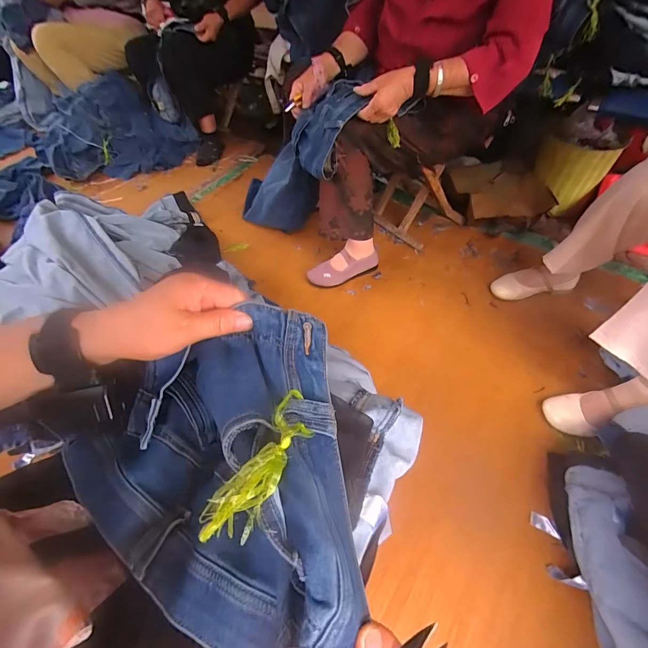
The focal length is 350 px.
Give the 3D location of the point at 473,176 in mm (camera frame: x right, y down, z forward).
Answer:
(547, -538, 1282)

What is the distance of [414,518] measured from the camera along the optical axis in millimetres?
685

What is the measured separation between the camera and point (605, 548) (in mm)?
546

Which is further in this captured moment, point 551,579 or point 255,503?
point 551,579

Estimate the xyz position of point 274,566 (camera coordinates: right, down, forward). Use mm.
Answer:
(-34, 166, 240)

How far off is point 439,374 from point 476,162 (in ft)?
2.771

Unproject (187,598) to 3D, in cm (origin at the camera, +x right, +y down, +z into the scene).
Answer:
(-9.7, 19.5, 24.9)

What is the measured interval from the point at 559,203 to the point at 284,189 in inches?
36.37

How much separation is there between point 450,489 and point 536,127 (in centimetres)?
112.4

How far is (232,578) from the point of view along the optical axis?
0.246 metres

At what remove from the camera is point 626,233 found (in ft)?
2.371

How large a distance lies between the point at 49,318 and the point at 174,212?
104.8 centimetres

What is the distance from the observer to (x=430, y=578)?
622 millimetres

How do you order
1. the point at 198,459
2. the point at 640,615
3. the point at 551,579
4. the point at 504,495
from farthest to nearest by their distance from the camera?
the point at 504,495, the point at 551,579, the point at 640,615, the point at 198,459

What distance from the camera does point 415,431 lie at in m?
0.365

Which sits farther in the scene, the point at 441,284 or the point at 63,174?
the point at 63,174

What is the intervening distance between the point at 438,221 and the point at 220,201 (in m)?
0.878

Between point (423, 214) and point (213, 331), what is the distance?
1.122 metres

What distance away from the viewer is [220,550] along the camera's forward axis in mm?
258

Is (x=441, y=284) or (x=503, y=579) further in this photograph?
(x=441, y=284)

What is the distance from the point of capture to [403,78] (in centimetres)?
67.6

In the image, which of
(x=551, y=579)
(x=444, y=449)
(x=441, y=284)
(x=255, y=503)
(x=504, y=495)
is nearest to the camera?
(x=255, y=503)

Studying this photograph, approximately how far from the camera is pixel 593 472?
634 mm
